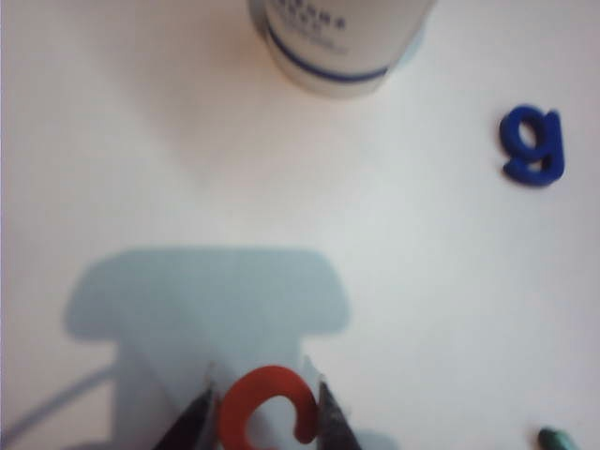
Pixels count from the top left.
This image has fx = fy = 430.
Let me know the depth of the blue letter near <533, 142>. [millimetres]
167
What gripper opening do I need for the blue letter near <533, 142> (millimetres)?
22
